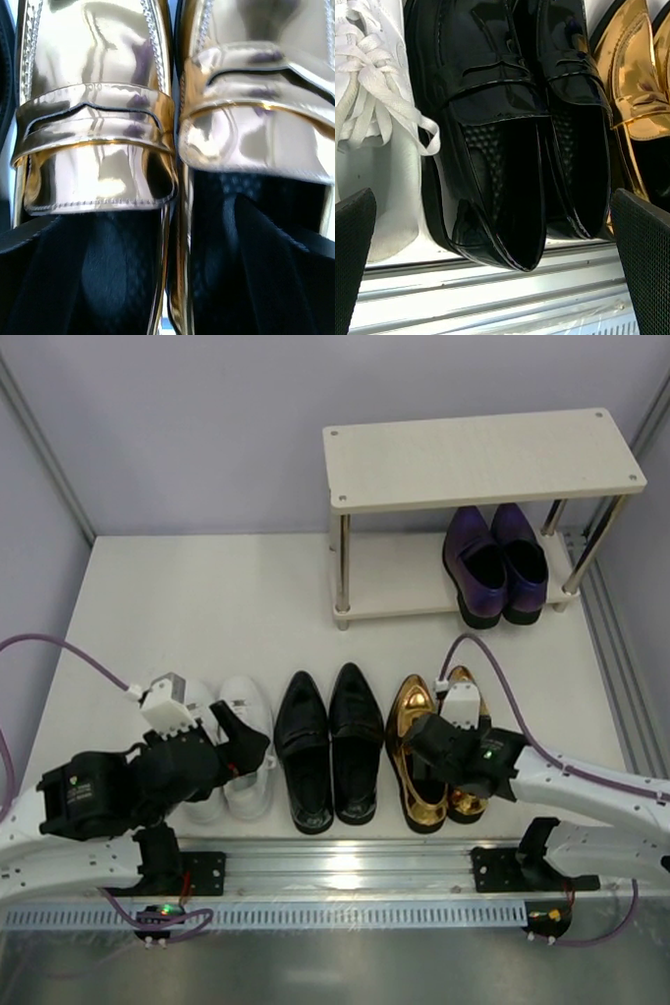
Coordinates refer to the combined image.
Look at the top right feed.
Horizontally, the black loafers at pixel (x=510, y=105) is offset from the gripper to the right.
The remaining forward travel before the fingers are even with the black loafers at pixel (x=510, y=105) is 13.2 cm.
